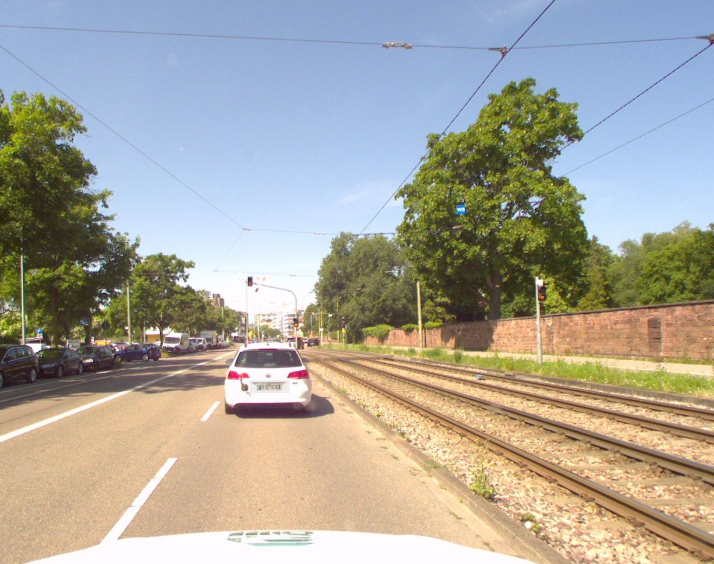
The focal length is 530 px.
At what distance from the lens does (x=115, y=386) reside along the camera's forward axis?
1611 centimetres

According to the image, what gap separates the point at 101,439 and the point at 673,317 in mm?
20237

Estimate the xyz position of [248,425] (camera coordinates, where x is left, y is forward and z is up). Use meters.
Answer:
(1.91, 8.78, -2.47)

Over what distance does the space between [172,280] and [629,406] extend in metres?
56.2

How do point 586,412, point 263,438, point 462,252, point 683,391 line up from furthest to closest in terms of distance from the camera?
1. point 462,252
2. point 683,391
3. point 586,412
4. point 263,438

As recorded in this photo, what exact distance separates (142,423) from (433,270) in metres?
28.8

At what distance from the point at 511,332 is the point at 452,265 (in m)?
5.25

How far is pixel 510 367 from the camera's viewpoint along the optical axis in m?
20.1

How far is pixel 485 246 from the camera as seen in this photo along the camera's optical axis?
122ft

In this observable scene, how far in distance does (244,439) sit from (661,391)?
31.1 feet

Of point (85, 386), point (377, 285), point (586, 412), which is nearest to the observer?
point (586, 412)

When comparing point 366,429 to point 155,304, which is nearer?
point 366,429

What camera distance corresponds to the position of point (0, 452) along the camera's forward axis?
20.6ft

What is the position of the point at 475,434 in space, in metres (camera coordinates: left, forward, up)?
(-1.69, 8.10, -2.25)

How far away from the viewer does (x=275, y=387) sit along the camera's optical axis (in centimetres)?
927

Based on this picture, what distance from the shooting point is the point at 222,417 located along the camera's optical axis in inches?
381

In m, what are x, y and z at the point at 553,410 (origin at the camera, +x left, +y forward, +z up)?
(-3.76, 11.12, -2.56)

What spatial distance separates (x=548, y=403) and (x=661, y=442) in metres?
4.31

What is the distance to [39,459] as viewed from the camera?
5.95 meters

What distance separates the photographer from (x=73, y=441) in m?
7.12

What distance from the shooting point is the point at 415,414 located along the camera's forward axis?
10.6 metres

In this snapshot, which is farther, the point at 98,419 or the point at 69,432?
the point at 98,419

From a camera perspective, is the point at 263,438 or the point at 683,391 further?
the point at 683,391
